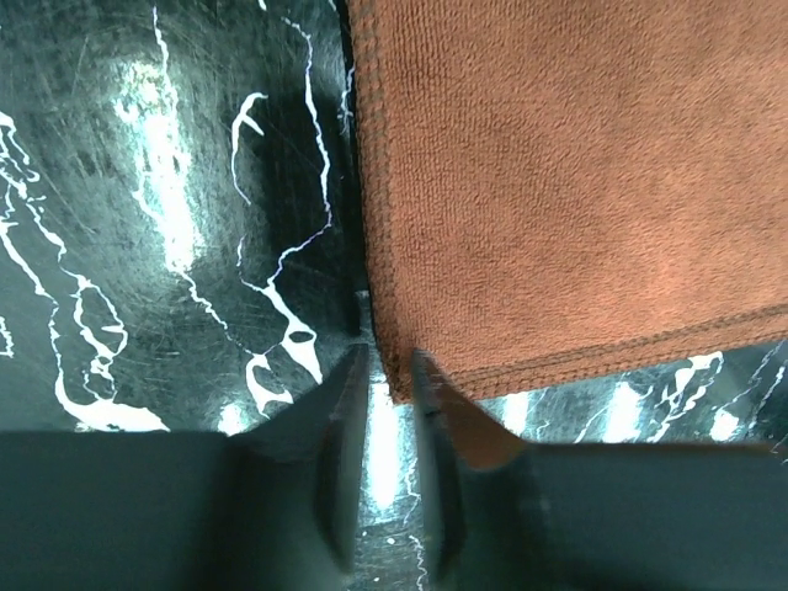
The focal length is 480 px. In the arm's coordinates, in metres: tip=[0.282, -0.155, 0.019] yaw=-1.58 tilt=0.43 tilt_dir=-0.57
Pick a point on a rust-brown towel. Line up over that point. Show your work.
Rust-brown towel: at (575, 171)
Spot straight below the gripper: (386, 354)
Offset right in the picture ≈ 0.055 m
Offset up in the picture ≈ 0.056 m
Picture right, in the arm's axes = (cos(yaw), sin(yaw)) = (cos(-1.58), sin(-1.58)) = (-0.009, -1.000)
Picture up, in the arm's axes = (-sin(yaw), cos(yaw)) = (1.000, -0.009)
Move = offset right × picture right + offset up × picture up = 0.055 × (-0.009, -1.000) + 0.056 × (1.000, -0.009) = (0.056, -0.056) m
New position = tip + move = (0.282, -0.155) + (0.056, -0.056) = (0.338, -0.211) m
Distance to move = √(0.056² + (-0.056)²) = 0.079 m
Lined up to begin with (within 0.02 m)? 0.079 ≥ 0.02, so no
